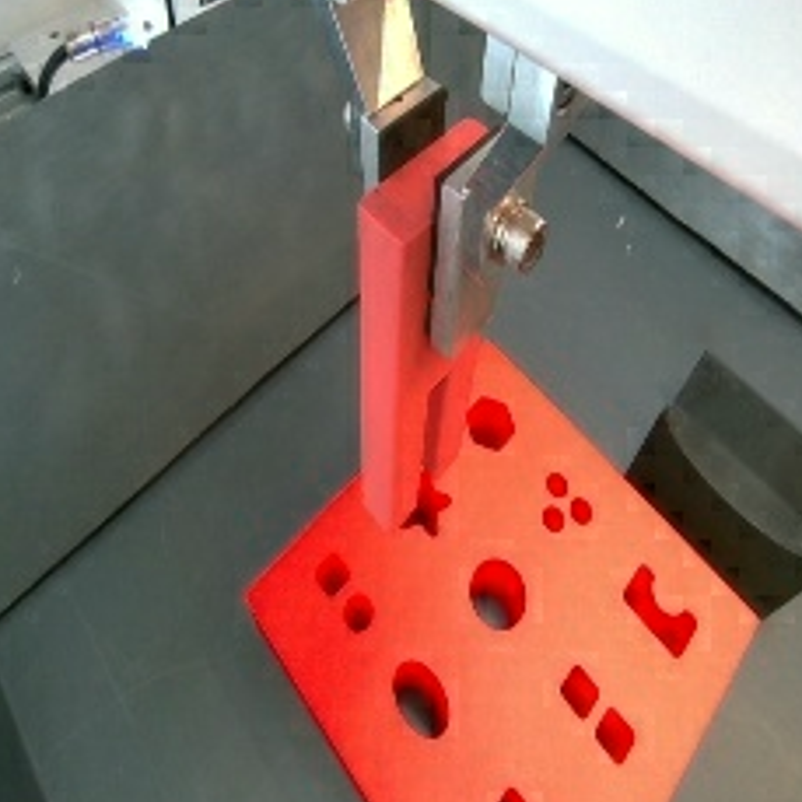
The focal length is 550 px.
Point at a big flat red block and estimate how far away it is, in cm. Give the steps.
Location: (516, 670)
Edges: (365, 793), (650, 509)
Span in pixels = √((650 - 365)² + (793 - 509)²) = 402 px
Physical span ≈ 22.9 cm
Depth = focal length × physical span / span in pixels = 550 × 22.9 / 402 = 31.3 cm
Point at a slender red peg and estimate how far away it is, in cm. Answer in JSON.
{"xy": [393, 358], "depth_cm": 14.4}
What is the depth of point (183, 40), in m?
0.363
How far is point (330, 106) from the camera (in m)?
0.453
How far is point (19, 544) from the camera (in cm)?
37.2
